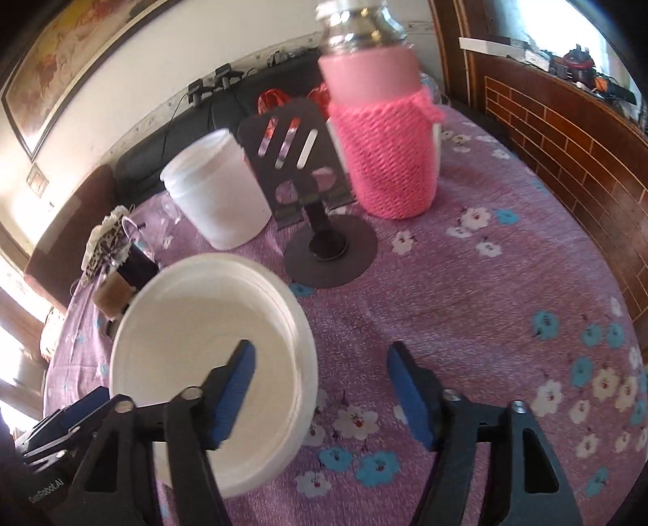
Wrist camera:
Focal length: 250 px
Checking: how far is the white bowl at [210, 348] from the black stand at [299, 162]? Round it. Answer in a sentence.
It's about 15 cm.
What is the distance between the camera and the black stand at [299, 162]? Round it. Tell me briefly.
15 cm from the camera.
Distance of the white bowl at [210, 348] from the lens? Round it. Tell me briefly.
17 cm, roughly.
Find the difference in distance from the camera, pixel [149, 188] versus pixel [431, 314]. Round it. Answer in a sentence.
It's 100 cm farther away.
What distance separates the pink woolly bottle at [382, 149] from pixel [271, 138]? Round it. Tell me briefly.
About 8 cm, straight-line.
